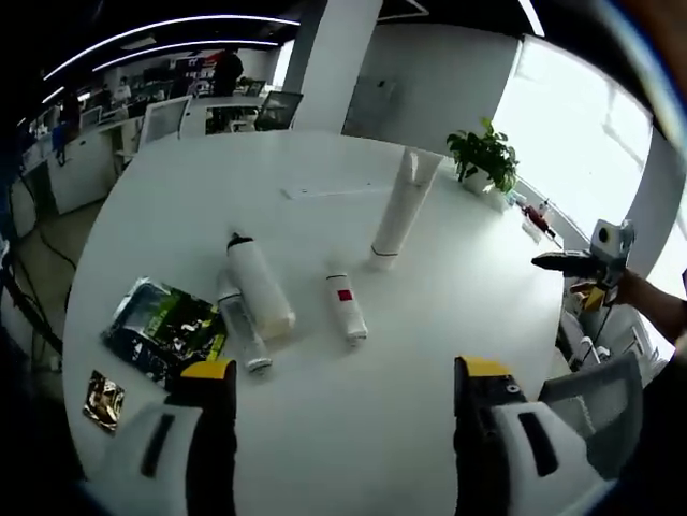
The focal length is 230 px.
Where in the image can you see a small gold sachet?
(103, 400)

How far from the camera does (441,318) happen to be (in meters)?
0.302

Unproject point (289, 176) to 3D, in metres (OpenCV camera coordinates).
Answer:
(-0.143, -0.199, 0.517)

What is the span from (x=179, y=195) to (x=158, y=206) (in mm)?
57

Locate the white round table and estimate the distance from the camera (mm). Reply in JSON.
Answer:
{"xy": [322, 452], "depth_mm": 147}

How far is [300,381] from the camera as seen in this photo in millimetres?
197

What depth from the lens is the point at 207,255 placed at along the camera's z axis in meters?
0.279

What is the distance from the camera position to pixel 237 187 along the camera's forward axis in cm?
42.9

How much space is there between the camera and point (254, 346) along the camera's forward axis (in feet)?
0.601

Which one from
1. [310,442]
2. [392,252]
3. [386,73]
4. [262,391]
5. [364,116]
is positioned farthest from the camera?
[364,116]

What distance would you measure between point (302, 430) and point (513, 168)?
3.798 ft

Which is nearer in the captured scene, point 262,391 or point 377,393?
point 262,391

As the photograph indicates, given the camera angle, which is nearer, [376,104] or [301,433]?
[301,433]

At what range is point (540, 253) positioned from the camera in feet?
2.230

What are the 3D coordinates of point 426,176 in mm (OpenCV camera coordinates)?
(97, -99, 253)

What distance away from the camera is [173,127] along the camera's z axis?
1.064 meters

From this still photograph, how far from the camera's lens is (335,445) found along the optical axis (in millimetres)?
155

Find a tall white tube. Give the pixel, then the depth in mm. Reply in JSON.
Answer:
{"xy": [399, 210], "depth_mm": 274}

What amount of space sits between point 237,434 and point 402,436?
157mm

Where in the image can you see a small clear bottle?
[243, 333]

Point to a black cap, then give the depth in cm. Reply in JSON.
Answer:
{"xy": [240, 240], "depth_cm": 26.6}

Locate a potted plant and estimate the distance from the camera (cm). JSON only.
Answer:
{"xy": [485, 156], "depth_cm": 78.6}

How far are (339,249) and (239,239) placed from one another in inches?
6.13
